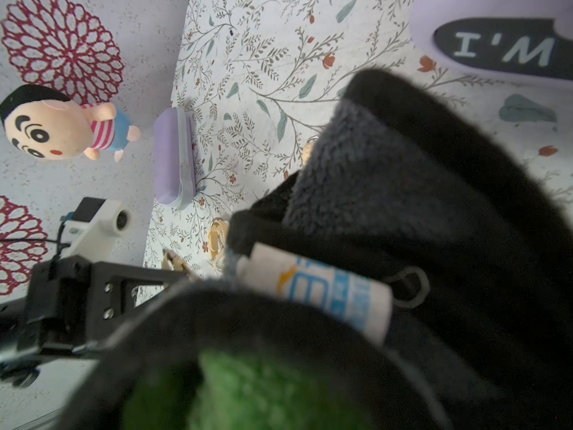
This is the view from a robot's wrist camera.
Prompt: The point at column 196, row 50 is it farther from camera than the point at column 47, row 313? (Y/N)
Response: Y.

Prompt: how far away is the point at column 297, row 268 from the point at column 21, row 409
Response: 0.881 metres.

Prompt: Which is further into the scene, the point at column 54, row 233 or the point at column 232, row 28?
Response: The point at column 54, row 233.

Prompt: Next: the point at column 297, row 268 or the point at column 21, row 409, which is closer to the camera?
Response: The point at column 297, row 268.

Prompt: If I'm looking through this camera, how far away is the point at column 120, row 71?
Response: 0.494 metres.

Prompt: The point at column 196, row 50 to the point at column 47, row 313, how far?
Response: 0.465 metres.

